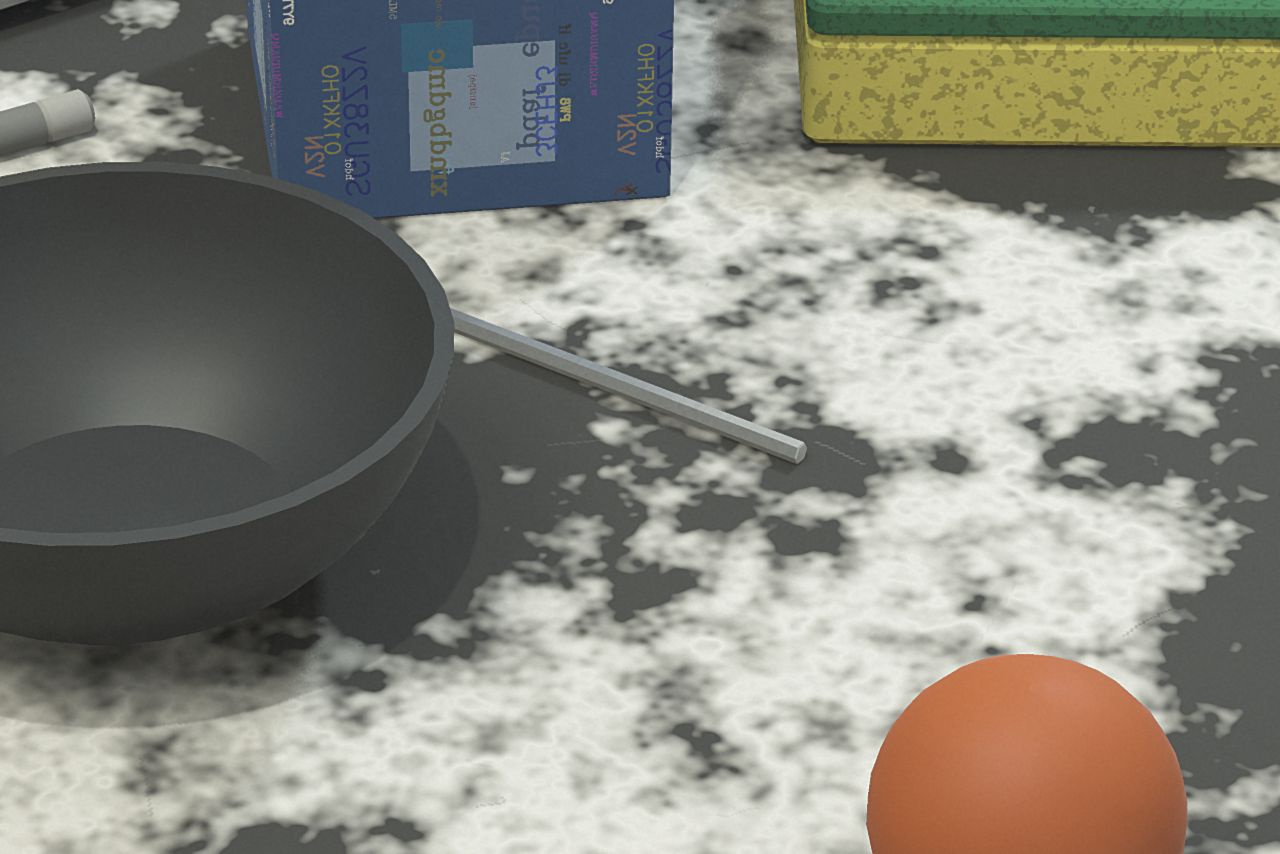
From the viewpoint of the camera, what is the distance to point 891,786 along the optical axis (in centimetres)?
54.2

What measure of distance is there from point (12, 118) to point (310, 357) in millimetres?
106

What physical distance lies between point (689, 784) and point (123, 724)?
0.083 metres

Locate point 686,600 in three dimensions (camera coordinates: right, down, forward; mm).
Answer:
(7, 26, 625)

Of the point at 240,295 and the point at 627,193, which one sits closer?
the point at 240,295

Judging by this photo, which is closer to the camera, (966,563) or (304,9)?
(966,563)

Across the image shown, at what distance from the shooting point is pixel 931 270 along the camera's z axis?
0.702 metres

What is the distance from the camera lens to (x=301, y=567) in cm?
59.3

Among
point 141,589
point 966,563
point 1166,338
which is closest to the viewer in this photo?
point 141,589

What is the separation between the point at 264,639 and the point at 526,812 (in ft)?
0.184

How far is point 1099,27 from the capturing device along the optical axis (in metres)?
0.721

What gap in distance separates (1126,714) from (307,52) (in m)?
0.217

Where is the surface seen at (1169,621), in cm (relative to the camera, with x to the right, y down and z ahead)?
(8.0, 2.9, 62.2)

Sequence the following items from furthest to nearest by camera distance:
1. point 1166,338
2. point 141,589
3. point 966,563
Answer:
point 1166,338 → point 966,563 → point 141,589

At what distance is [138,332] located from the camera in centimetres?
65.7

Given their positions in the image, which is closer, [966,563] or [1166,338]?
[966,563]

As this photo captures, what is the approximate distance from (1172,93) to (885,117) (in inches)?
2.00

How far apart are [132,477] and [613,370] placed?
3.21 inches

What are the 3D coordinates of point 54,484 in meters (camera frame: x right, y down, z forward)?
(-0.091, 0.009, 0.641)

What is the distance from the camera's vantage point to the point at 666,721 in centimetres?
60.1

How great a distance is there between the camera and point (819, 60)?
0.724m

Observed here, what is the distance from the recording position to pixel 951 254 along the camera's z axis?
706 millimetres

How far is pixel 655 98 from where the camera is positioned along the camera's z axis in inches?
27.86
